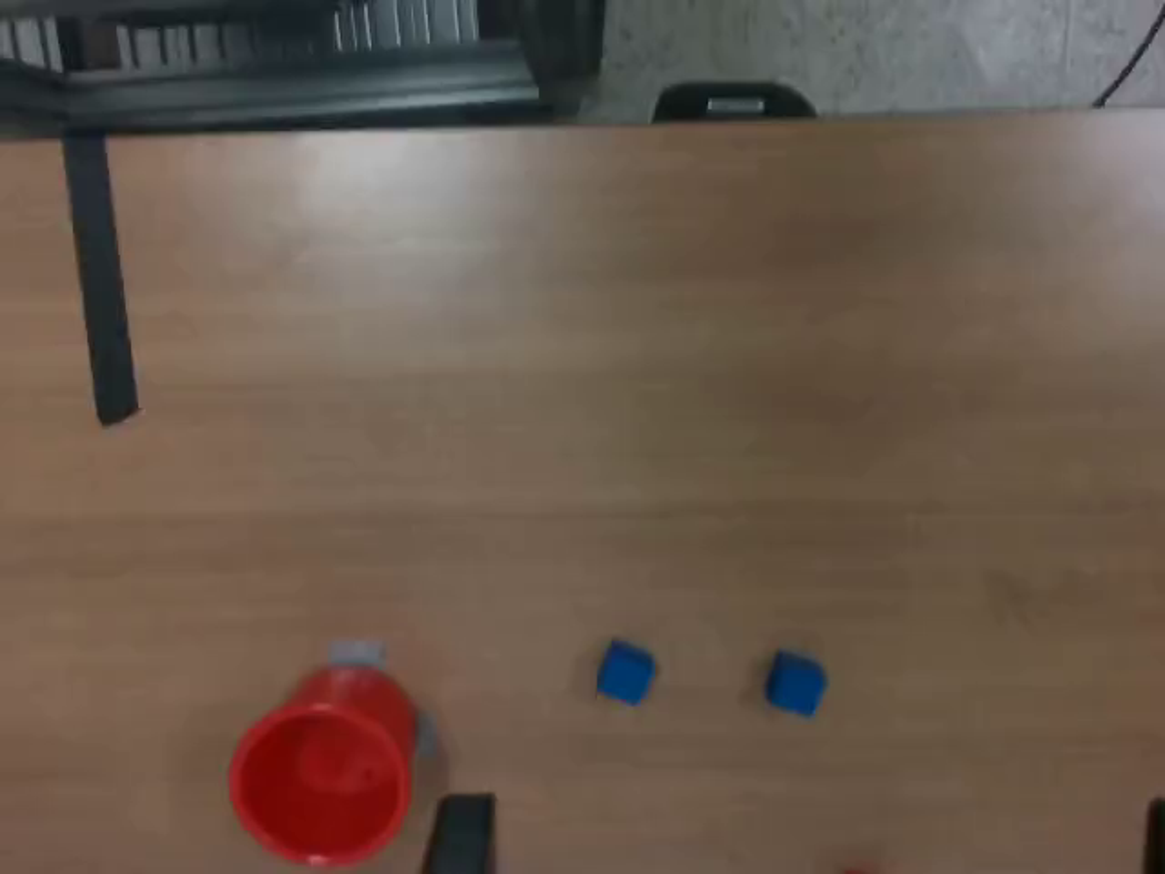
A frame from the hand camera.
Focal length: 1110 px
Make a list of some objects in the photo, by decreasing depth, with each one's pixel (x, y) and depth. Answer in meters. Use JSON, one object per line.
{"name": "black plastic object", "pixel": [729, 101], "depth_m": 0.906}
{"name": "red cup", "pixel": [324, 778], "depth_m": 0.664}
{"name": "blue cube", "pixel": [796, 683], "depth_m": 0.629}
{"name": "blue cube", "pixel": [627, 672], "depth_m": 0.628}
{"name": "black tape strip", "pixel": [86, 162], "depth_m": 0.602}

